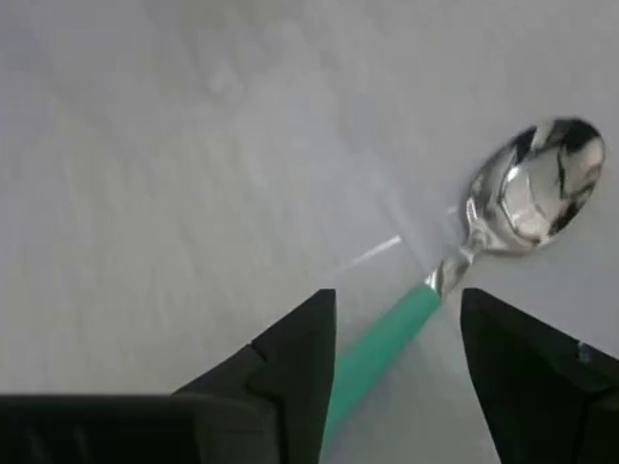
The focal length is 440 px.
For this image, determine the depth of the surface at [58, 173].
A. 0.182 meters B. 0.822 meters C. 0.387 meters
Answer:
A. 0.182 meters
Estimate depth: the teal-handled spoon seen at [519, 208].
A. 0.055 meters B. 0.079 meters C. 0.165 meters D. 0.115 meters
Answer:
C. 0.165 meters
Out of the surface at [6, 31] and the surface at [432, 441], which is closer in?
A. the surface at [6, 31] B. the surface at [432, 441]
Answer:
B. the surface at [432, 441]
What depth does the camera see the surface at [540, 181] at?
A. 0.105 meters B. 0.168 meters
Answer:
B. 0.168 meters
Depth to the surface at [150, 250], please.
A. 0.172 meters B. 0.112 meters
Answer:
A. 0.172 meters
